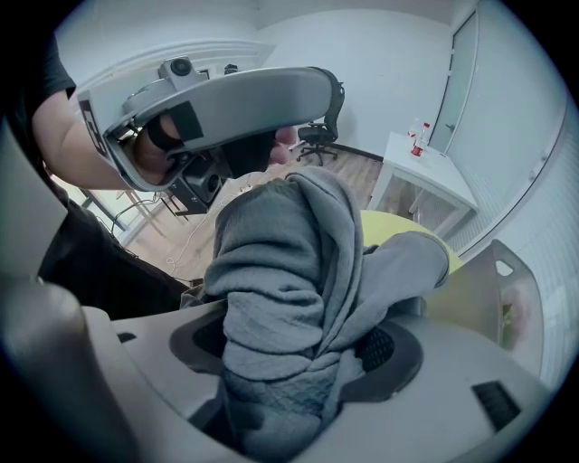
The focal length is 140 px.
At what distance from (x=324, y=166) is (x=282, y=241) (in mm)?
2187

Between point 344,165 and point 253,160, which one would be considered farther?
point 344,165

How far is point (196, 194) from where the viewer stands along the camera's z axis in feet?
0.35

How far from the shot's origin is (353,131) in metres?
1.94

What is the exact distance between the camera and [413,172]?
0.53m

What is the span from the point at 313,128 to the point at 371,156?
1.16 meters

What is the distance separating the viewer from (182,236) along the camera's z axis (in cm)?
138.6

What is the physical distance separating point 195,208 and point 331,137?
7.452 ft

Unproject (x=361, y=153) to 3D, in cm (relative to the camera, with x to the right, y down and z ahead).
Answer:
(127.7, -143.3, 213.1)

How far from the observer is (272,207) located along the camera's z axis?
99 millimetres

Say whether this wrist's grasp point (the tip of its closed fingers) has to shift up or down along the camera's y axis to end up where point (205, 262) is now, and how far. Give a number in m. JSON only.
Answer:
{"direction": "down", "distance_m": 0.246}

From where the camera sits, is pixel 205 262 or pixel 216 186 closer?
pixel 216 186

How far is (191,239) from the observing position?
1355 mm

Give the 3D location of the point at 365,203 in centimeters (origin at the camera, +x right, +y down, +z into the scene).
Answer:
(88.0, -33.0, 147.9)

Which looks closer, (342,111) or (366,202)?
(366,202)

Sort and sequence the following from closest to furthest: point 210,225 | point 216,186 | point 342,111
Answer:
1. point 216,186
2. point 210,225
3. point 342,111

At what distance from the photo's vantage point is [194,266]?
117.0 cm

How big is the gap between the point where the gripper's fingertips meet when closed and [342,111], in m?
2.81

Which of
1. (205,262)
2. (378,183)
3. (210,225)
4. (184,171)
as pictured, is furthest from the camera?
(210,225)

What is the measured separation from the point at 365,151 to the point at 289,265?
2792 millimetres

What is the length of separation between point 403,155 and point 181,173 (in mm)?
1009

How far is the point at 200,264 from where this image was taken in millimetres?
1181

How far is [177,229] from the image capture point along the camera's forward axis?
1456mm

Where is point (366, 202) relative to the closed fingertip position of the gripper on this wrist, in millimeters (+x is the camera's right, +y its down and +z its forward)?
(912, -410, 1390)

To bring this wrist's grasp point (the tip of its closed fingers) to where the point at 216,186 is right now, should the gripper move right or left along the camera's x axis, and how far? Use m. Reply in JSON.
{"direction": "left", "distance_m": 0.069}

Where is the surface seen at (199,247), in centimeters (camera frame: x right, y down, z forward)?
(-97.4, 16.4, 129.1)

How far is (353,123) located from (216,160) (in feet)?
8.87
